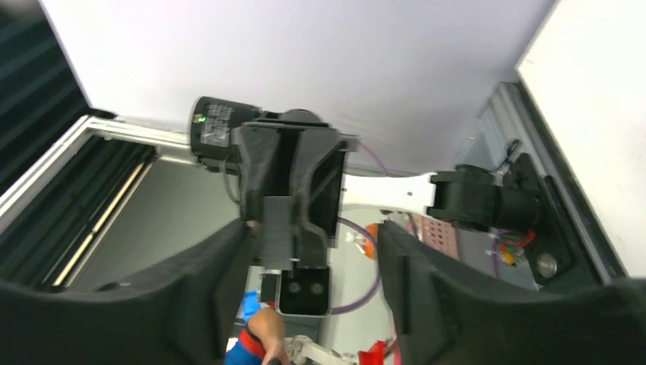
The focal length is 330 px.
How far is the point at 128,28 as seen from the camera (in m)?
0.654

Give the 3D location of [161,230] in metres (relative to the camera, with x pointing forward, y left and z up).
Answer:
(3.165, 1.533, -0.470)

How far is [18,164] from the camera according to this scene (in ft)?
6.561

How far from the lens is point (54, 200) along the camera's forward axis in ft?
8.490

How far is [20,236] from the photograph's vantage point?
2350 millimetres

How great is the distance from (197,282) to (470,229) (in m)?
0.458

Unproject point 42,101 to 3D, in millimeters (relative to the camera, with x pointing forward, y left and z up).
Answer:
(2094, 1785, 517)

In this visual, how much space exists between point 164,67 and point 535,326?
31.87 inches

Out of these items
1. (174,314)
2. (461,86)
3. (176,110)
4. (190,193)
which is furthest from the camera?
(190,193)

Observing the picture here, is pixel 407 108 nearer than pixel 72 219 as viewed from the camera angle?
Yes

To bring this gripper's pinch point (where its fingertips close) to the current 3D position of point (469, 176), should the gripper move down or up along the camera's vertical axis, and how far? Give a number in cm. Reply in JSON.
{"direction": "up", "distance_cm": 2.5}

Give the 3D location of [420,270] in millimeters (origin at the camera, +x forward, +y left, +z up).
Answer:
(85, -26, -23)

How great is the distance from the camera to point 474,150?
27.91 inches

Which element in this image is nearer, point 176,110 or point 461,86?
point 461,86

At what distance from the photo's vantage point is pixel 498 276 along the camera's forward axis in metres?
0.540

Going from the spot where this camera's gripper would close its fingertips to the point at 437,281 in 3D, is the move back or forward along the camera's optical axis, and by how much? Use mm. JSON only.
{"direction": "back", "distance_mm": 73}

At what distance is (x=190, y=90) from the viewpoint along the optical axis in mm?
752

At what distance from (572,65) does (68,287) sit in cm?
352.6

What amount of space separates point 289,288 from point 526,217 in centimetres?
36.3

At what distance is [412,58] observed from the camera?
632mm

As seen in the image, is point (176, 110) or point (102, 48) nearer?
point (102, 48)

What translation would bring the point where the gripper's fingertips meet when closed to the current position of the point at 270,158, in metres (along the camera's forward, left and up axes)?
(0.011, 0.021, 0.030)

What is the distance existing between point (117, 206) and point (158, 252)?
2.267ft

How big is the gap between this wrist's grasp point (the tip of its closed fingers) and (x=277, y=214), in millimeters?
20

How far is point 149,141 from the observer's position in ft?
2.780

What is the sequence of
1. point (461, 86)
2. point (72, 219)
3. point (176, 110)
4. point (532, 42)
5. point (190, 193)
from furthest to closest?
1. point (190, 193)
2. point (72, 219)
3. point (176, 110)
4. point (461, 86)
5. point (532, 42)

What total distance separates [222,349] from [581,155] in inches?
19.14
